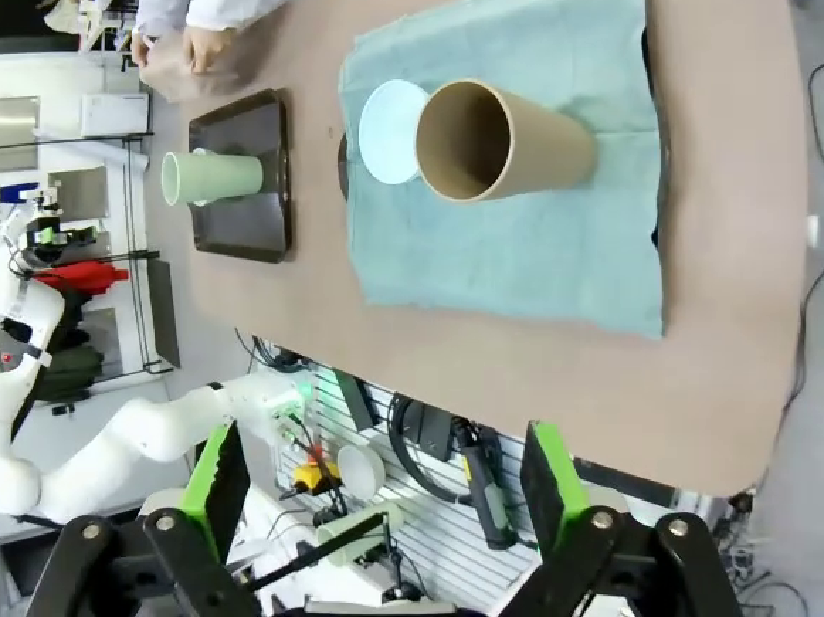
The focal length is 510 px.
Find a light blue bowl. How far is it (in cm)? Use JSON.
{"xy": [390, 117], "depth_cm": 54.1}
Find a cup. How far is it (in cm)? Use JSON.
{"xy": [488, 142], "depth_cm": 42.4}
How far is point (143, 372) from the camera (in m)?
4.230
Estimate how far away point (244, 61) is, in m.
0.851
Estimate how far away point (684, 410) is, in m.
0.394
